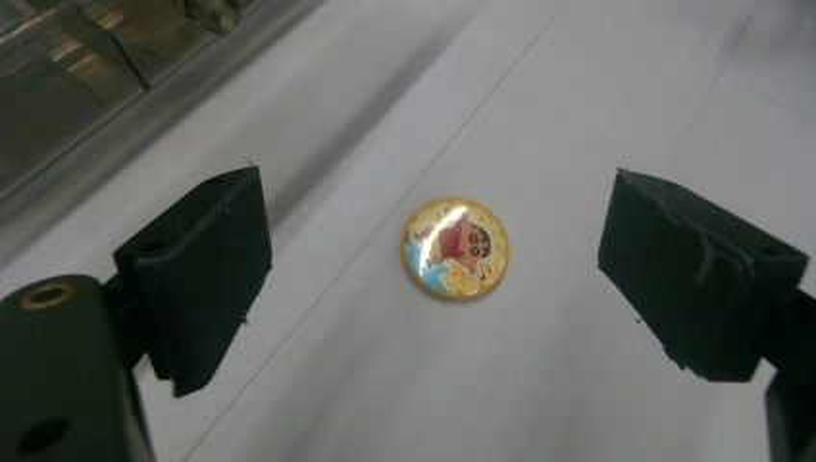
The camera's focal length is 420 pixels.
How wide is the round badge, so I know how far to open the claw?
A: 4 cm
B: 2 cm
Answer:
A: 4 cm
Tell me the distance from the viewpoint to the round badge.
A: 17 cm
B: 11 cm
Answer:
A: 17 cm
